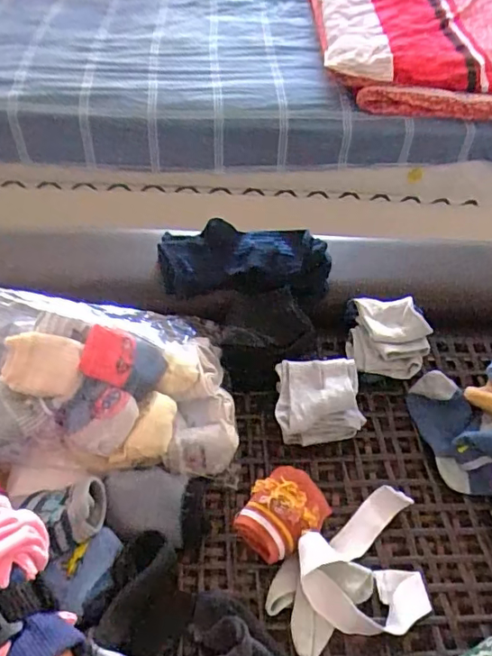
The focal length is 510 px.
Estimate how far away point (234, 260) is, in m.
0.69
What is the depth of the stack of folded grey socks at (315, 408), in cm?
62.7
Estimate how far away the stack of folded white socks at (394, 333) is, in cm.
68.9
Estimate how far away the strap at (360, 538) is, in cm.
52.3
